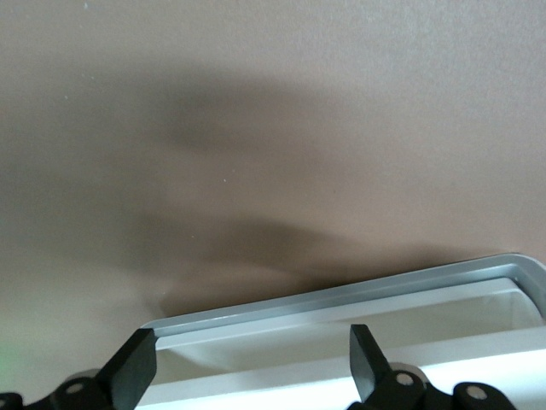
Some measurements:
Find the real distance, not the image one, between the spot at (204, 202) and the spot at (31, 297).
Roughly 177 mm.
distance from camera to the spot at (31, 297)?
Roughly 264 mm.
How far does the spot at (290, 139) lie from the point of view of this shot?
Roughly 188 mm.
Please tell me the depth of the spot at (204, 202) as seen from the camera.
Roughly 211 mm.
From this vantage point, how far off is the spot at (226, 346)?
Roughly 219 mm.
Roughly how far is the spot at (232, 272) from the spot at (305, 203) in the actual scene?
Roughly 74 mm.
